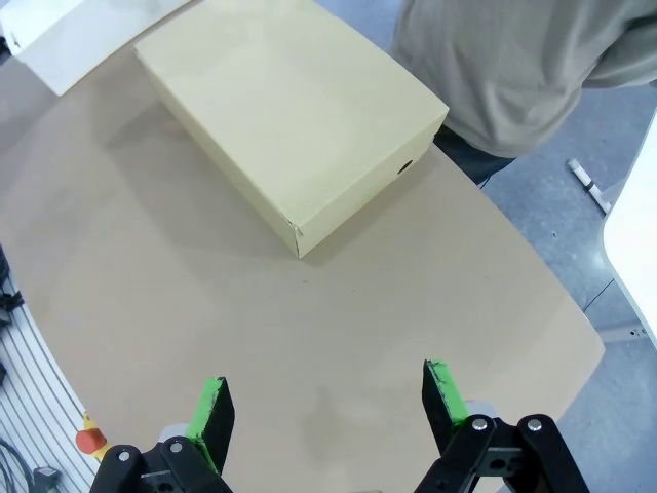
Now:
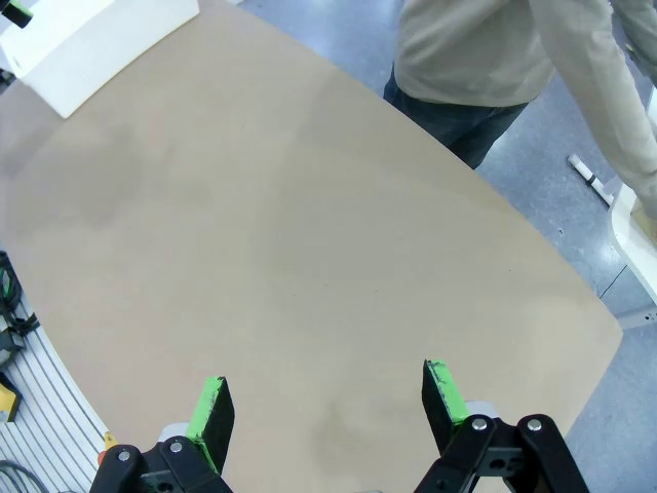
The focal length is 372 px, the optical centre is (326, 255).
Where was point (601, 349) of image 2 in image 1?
[581, 364]
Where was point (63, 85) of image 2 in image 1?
[58, 63]
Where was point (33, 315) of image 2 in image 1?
[18, 292]
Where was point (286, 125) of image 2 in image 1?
hidden
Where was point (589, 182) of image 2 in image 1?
[587, 188]
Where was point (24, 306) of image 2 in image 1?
[11, 282]
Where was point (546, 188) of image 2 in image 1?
[543, 190]
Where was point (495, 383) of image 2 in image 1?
[470, 391]
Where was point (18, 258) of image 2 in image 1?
[7, 238]
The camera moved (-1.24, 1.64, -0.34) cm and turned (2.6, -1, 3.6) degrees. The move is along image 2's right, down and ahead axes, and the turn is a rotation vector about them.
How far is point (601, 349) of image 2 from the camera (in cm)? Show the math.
Match in image 1: (581, 364)
Lens distortion: too large to triangulate
Depth ≈ 41.5 cm
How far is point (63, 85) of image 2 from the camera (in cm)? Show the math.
Match in image 1: (58, 63)
Lens distortion: too large to triangulate
Depth ≈ 46.7 cm
